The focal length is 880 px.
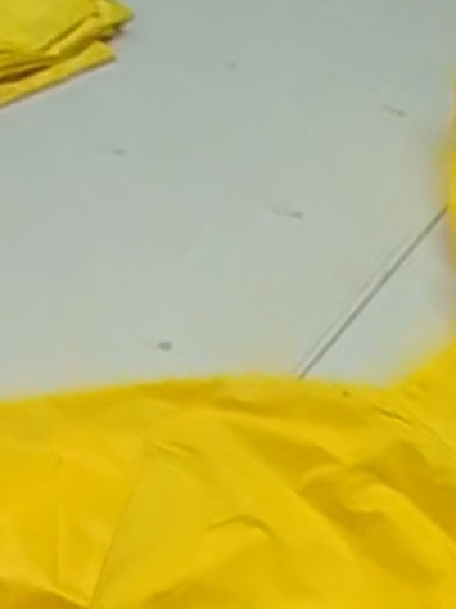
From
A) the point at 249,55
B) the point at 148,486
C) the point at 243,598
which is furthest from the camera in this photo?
the point at 249,55

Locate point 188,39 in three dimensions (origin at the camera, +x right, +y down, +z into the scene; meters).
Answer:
(-0.050, -0.338, 1.203)

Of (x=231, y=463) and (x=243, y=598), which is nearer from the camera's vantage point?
(x=243, y=598)

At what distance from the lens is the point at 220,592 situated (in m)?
0.574

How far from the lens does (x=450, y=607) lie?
20.80 inches

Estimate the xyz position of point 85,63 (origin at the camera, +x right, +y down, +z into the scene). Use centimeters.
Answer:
(-17.9, -30.1, 118.6)

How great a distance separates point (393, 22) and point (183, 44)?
271 millimetres

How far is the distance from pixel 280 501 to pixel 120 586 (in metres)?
0.128

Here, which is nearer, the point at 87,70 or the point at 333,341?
the point at 333,341

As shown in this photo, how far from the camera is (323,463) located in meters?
0.635

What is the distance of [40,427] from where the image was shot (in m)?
0.691

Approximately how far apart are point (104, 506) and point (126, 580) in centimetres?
6.2

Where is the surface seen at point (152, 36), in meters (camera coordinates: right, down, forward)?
(-0.097, -0.344, 1.217)

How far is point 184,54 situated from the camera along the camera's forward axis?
117.7 centimetres

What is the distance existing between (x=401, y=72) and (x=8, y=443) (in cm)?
68.2

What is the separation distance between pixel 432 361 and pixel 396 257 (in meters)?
0.188

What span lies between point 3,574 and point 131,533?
8.9 centimetres

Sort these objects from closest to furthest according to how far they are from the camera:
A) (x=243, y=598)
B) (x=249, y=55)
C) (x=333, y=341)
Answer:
(x=243, y=598), (x=333, y=341), (x=249, y=55)

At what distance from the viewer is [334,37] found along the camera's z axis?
1.159 meters

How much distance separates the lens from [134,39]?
1.219 m

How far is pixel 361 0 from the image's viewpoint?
1208 millimetres

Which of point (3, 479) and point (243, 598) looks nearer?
point (243, 598)

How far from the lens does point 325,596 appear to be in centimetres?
56.3
